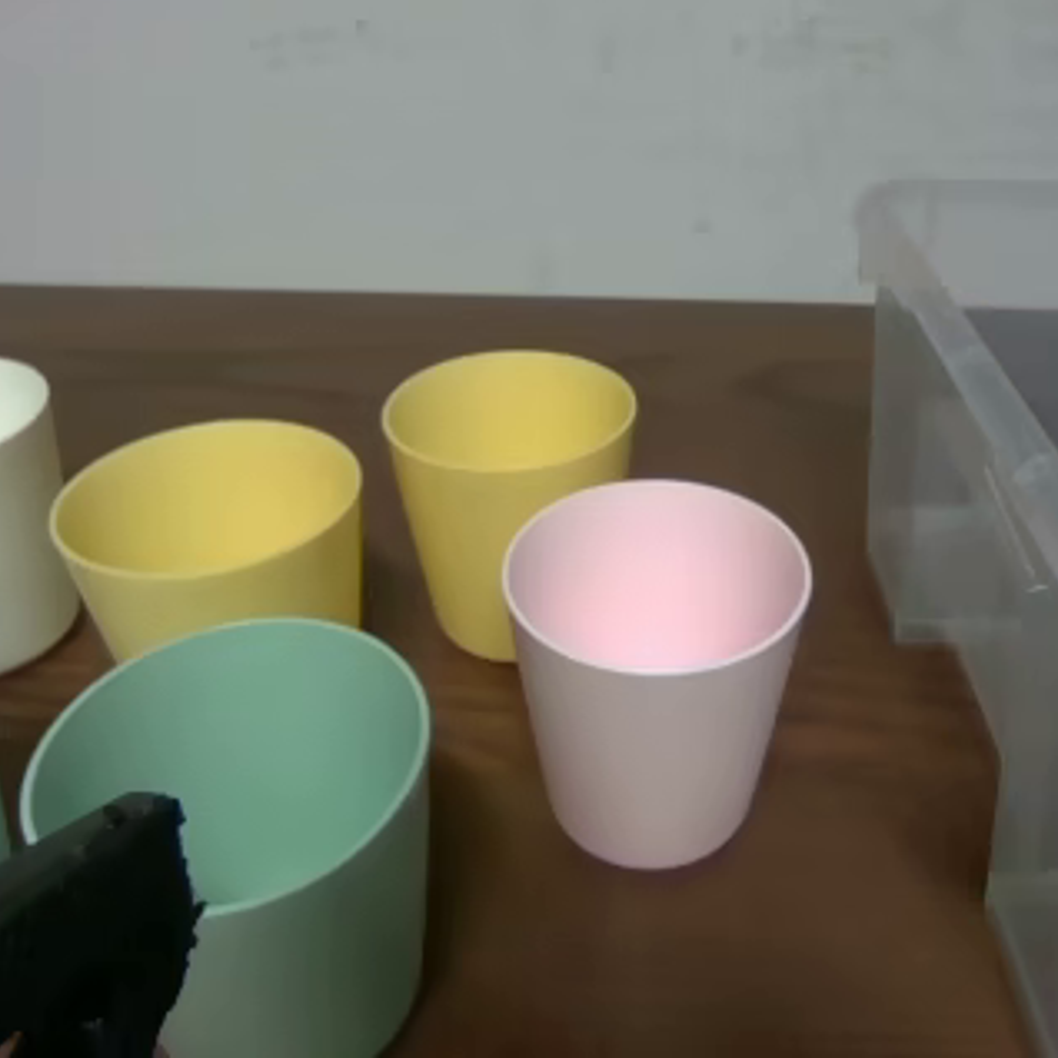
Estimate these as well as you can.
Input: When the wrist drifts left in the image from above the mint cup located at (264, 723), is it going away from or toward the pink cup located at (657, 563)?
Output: Away from
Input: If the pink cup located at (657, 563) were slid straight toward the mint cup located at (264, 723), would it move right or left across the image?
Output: Left
